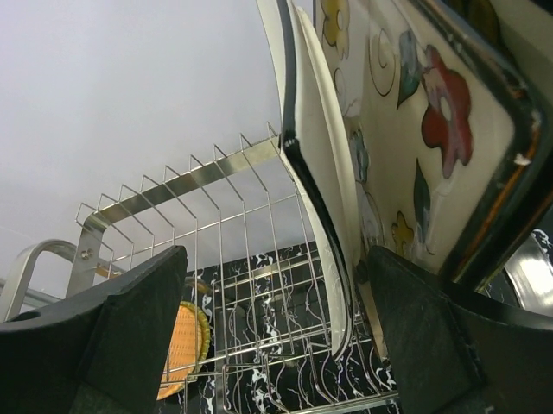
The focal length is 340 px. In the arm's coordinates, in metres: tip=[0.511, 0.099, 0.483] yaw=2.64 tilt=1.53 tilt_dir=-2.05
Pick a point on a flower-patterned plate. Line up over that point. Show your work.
Flower-patterned plate: pixel (423, 147)
Going straight down, the gripper lands at: (403, 401)
Error right in the image ≈ 0.069 m
Error up in the image ≈ 0.018 m
Image right, in the arm's axes = (cos(yaw), sin(yaw)) = (cos(2.64), sin(2.64)) = (-0.877, 0.481)
Image up, in the arm's axes = (-sin(yaw), cos(yaw)) = (-0.481, -0.877)
Move = error right × image right + error up × image up = 0.069 × (-0.877, 0.481) + 0.018 × (-0.481, -0.877) = (-0.069, 0.017) m
Goal = tip + move = (0.511, 0.099) + (-0.069, 0.017) = (0.442, 0.116) m
Distance to move = √((-0.069)² + 0.017²) = 0.071 m
Lined up already (within 0.02 m)? 0.071 ≥ 0.02, so no
